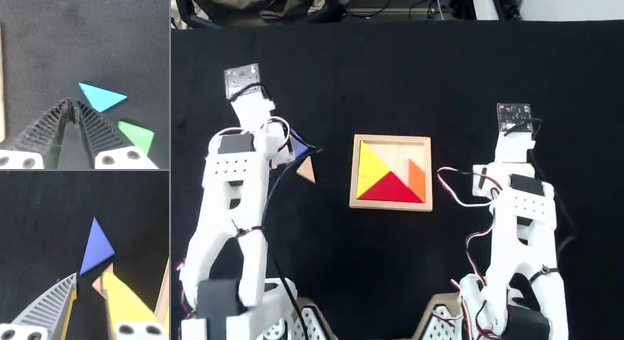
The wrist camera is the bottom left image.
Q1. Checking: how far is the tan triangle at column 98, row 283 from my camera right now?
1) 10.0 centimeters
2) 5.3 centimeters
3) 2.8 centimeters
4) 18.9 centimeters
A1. 4

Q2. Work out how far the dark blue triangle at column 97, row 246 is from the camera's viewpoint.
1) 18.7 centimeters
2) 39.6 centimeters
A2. 1

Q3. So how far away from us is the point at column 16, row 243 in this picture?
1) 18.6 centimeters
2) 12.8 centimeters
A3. 1

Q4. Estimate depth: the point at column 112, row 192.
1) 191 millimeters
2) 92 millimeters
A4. 1

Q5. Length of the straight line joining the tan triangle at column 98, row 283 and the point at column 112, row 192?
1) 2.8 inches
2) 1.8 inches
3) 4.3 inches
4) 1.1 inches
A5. 3

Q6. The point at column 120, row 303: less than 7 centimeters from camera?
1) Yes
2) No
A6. 2

